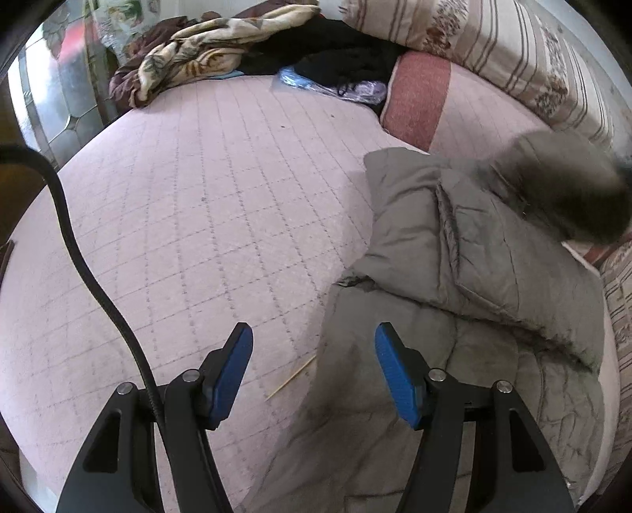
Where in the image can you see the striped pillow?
(494, 43)

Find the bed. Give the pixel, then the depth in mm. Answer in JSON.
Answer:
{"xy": [198, 221], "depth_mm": 215}

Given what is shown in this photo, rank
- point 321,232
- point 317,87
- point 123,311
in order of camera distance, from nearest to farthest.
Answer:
point 123,311
point 321,232
point 317,87

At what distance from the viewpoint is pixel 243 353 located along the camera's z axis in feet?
0.33

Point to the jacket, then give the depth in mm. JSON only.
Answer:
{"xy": [466, 300], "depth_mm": 163}

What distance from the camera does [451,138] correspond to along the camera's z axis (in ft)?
1.23

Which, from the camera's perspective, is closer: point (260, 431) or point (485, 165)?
point (260, 431)

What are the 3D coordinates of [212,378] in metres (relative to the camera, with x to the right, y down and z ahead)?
(-0.036, 0.040, 0.074)

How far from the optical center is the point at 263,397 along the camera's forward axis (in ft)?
0.49

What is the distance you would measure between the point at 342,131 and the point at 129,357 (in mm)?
401

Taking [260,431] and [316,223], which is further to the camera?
[316,223]

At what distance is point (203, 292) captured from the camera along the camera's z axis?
18.1 cm

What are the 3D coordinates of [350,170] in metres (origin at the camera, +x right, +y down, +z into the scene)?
(0.046, -0.121, 0.294)

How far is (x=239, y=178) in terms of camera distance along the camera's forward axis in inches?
10.03

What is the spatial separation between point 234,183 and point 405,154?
0.20 meters

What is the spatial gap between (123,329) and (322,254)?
0.17 meters

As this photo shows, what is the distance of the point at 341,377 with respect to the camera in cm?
13.1

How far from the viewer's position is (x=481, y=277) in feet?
0.49

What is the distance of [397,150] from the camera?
246 millimetres

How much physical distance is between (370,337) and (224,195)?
0.20 m
